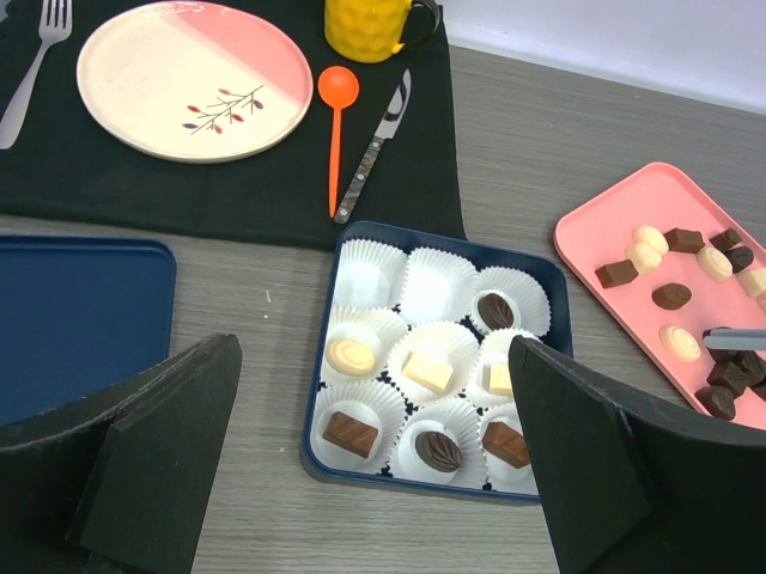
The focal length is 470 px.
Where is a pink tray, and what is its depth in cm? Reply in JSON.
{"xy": [658, 196], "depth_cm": 51.6}
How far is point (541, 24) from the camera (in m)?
0.585
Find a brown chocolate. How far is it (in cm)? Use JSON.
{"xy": [682, 239], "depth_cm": 47.5}
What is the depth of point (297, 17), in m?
0.515
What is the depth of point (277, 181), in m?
0.412
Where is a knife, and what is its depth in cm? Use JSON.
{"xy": [397, 107], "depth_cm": 48.8}
